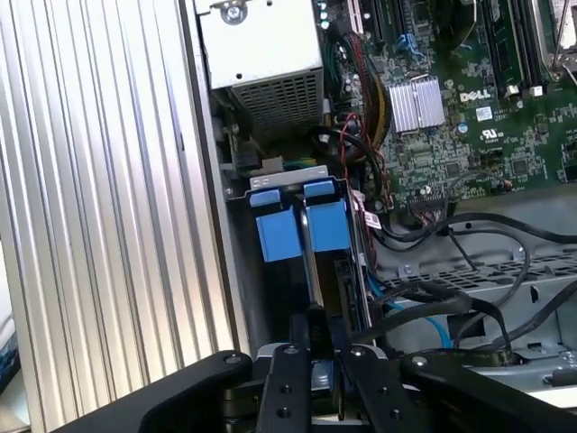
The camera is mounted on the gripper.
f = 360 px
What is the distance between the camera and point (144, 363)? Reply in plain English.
Point (144, 363) appears at a camera distance of 14.5in.
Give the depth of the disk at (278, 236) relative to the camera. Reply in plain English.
The photo places the disk at (278, 236) at a depth of 7.8in.
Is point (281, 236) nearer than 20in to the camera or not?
Yep
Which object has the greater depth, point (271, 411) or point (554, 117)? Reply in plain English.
Checking point (271, 411) against point (554, 117), the farther from the camera turns out to be point (554, 117).
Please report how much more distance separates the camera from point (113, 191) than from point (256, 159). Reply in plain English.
From the viewpoint, point (113, 191) is farther than point (256, 159) by approximately 6.1in.
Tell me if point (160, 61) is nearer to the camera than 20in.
Yep
